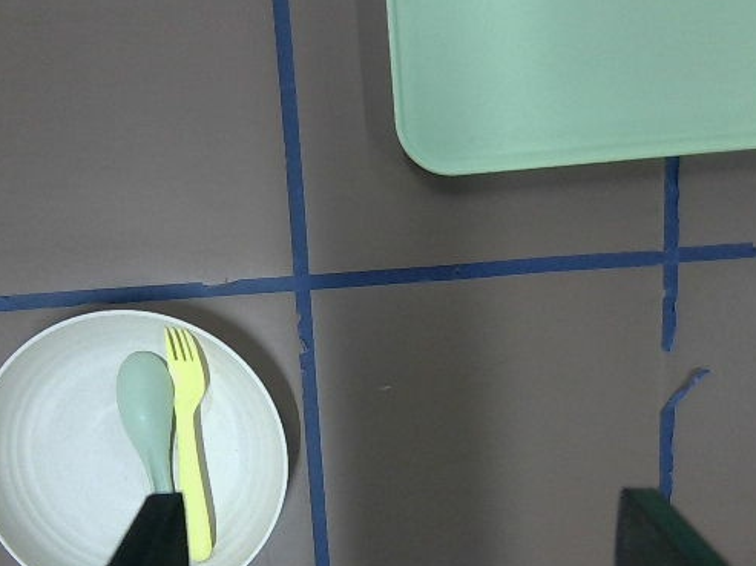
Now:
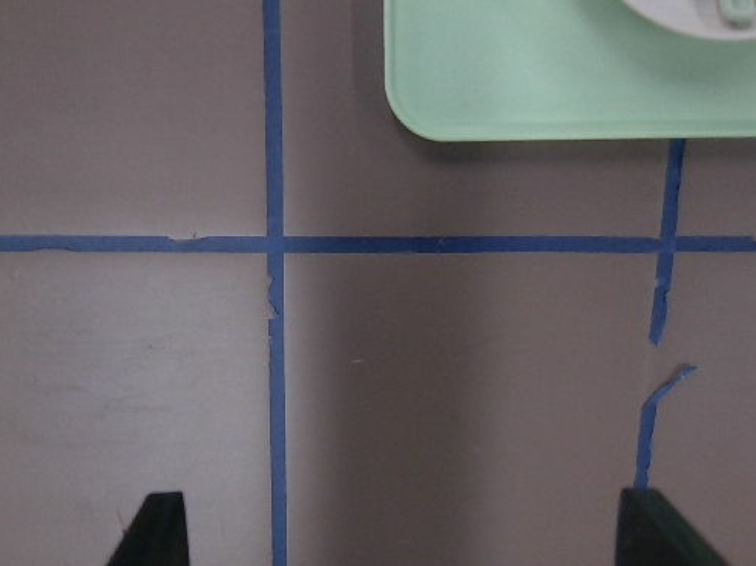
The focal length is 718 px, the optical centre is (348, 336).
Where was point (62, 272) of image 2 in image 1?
[103, 323]
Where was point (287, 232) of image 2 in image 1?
[312, 270]
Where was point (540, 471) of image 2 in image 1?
[569, 481]
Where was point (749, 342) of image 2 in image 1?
out of view
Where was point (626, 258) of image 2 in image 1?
[633, 272]
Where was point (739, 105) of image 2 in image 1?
[727, 122]
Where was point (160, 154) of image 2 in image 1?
[189, 206]
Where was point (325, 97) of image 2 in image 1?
[340, 143]
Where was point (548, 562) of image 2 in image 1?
out of view
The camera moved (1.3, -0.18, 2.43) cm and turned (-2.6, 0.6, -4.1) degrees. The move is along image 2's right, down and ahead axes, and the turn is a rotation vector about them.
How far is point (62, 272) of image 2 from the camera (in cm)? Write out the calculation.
Match in image 1: (103, 323)
Lens distortion: small
With the camera's turn undone = (103, 323) rotated by (2.6, -0.6, 4.1) degrees = (97, 272)
Parallax in x = 97 - 62 = 35 px
Pixels from centre = 97 - 348 = -251 px
Depth = (focal length * move right - pixels from centre * move ahead) / parallax = (718 * 1.3 - (-251) * 2.43) / 35 = (933.4 - (-609.93)) / 35 = 1543.33 / 35 = 44.1 cm
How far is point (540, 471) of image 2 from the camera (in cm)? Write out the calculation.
Match in image 1: (569, 481)
Lens distortion: small
With the camera's turn undone = (569, 481) rotated by (2.6, -0.6, 4.1) degrees = (549, 462)
Parallax in x = 549 - 540 = 9 px, too small to triangulate
Depth ≈ 47.1 cm
